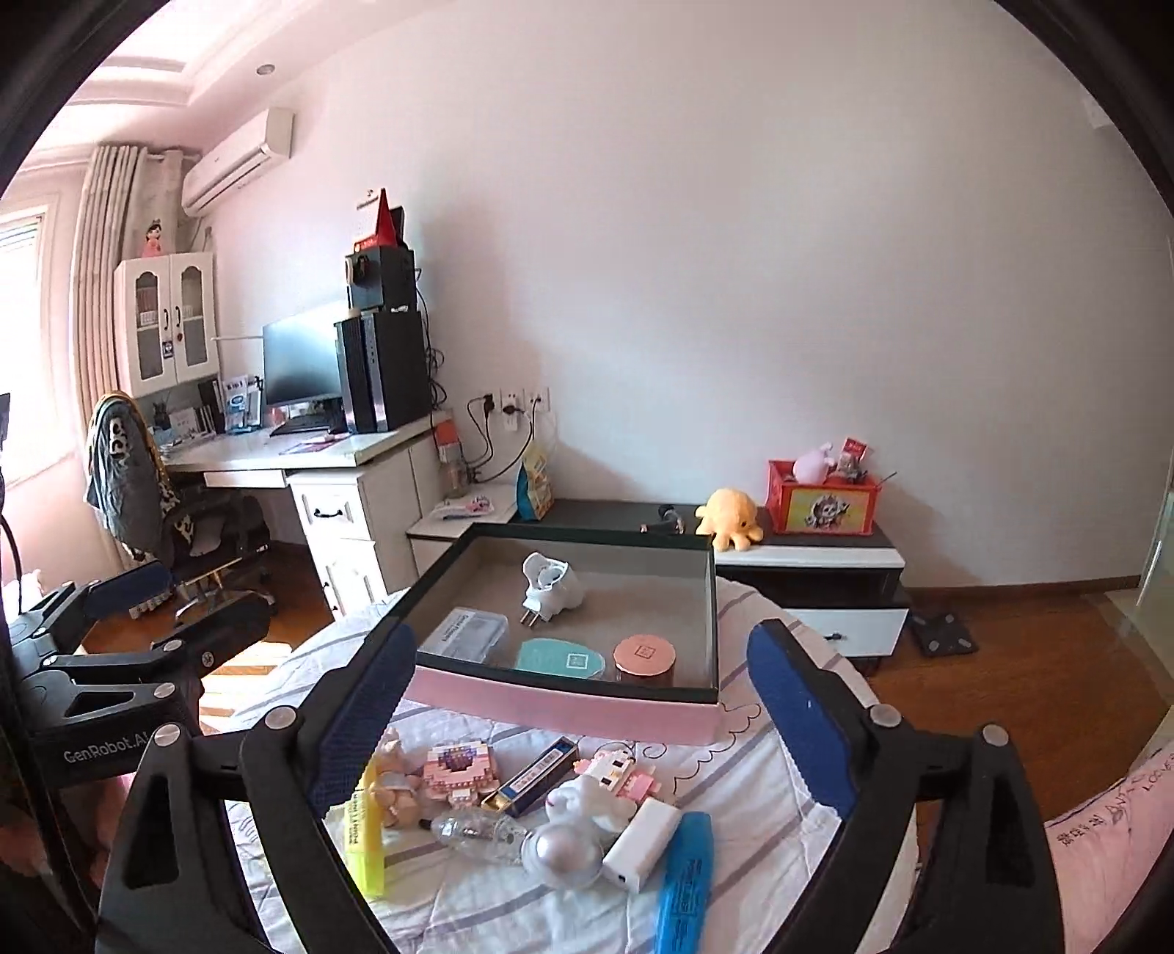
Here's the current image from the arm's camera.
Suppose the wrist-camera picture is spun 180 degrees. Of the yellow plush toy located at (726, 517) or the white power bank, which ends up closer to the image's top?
the white power bank
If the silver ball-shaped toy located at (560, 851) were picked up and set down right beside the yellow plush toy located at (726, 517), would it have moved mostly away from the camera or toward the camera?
away from the camera
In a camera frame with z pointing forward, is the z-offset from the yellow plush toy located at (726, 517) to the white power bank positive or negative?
negative
